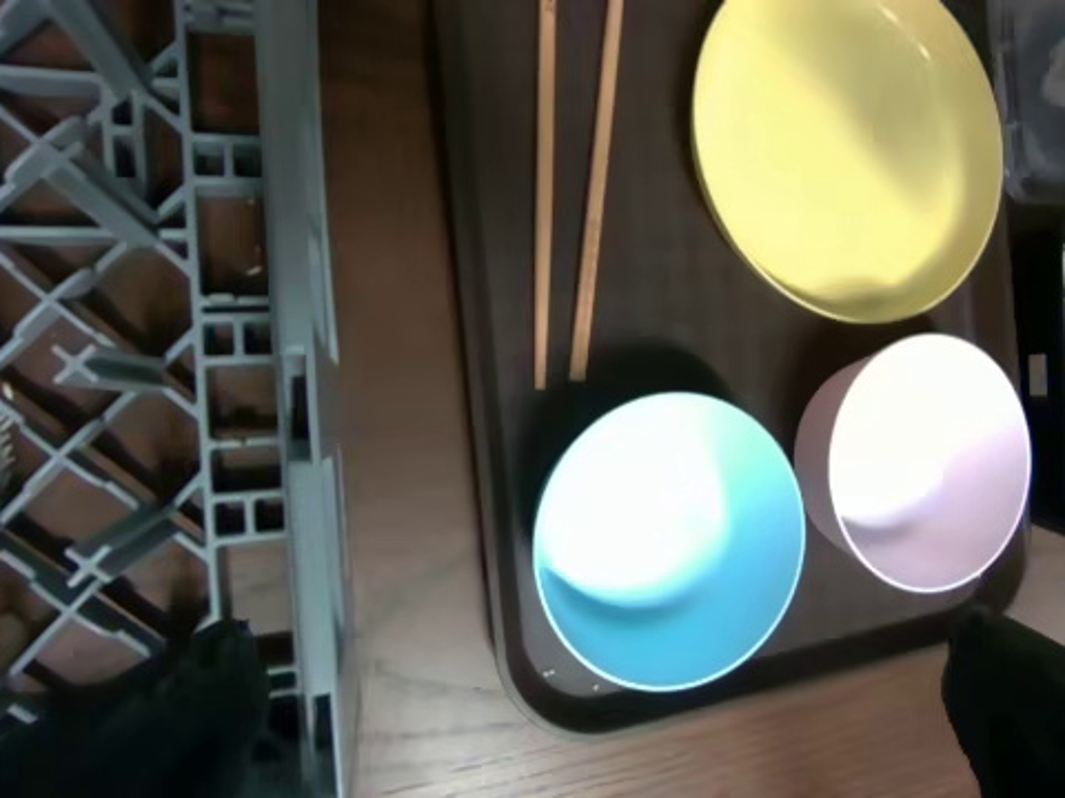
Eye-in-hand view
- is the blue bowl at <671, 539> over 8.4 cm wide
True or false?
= true
